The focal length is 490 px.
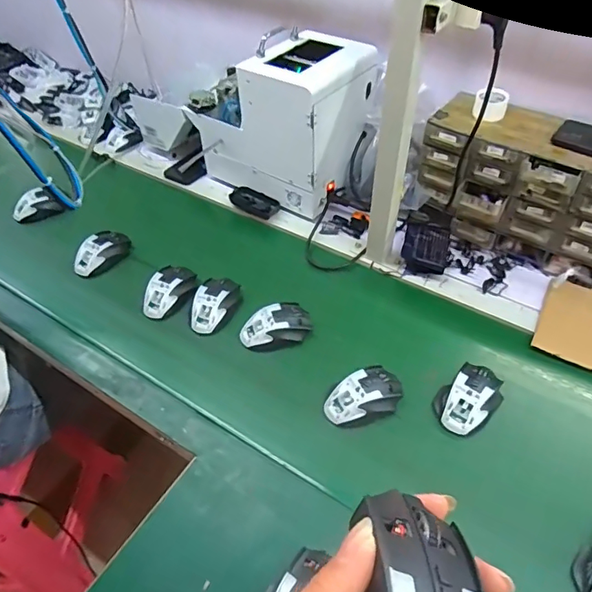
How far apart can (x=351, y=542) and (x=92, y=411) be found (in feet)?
4.250

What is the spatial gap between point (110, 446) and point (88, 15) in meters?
1.198

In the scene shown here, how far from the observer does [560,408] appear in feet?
2.360

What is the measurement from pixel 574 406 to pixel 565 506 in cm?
14.0

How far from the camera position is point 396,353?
83.7 cm

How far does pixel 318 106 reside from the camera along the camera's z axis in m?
0.836

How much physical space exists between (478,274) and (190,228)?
0.607 m

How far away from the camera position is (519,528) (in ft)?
2.298

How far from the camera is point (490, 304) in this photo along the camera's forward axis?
2.766ft

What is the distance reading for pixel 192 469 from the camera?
0.650 metres

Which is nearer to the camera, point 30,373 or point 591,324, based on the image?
point 591,324

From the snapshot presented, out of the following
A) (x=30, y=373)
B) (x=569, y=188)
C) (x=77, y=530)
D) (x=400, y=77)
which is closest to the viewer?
(x=400, y=77)

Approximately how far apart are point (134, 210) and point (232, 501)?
0.736 meters

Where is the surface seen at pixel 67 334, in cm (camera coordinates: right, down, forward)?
(-40.3, 6.8, 85.7)

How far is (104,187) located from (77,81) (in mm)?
518

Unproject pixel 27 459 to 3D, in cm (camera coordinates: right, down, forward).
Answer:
(-56.1, 34.2, 101.5)

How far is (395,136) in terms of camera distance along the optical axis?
2.380 feet

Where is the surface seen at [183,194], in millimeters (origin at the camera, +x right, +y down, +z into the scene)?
(-260, -234, 1117)

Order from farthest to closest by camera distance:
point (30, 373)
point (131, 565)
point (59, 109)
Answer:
point (59, 109)
point (30, 373)
point (131, 565)

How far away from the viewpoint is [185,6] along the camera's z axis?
1.215m

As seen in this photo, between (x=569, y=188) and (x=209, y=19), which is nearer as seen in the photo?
(x=569, y=188)

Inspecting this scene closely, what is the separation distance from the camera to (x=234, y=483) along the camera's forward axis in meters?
0.645

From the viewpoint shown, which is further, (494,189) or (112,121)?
(112,121)
